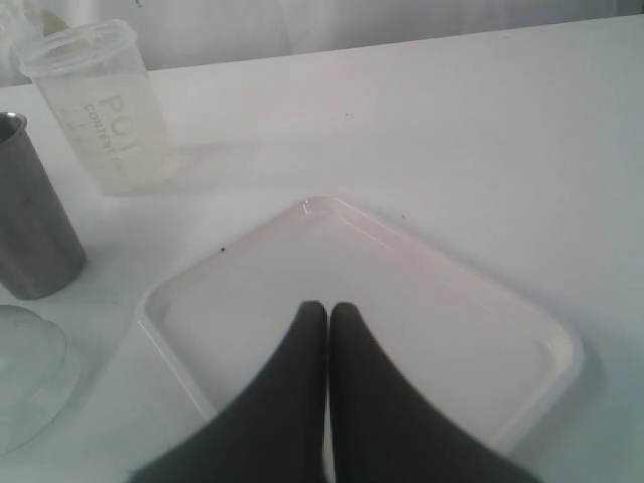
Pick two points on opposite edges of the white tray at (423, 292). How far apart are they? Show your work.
Real span ≈ 27.7 cm
Edge pixels: (147, 293), (580, 343)
Span in pixels = √((580 − 147)² + (343 − 293)²) = 436 px
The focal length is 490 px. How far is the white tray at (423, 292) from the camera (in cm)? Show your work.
Distance = focal length × real span ÷ span in pixels = 490 × 27.7 ÷ 436 = 31.1 cm
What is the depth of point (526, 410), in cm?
25.3
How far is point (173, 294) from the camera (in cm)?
36.0
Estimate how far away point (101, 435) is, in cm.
28.5
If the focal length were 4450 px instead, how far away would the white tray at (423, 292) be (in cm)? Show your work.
Distance = focal length × real span ÷ span in pixels = 4450 × 27.7 ÷ 436 = 282.7 cm
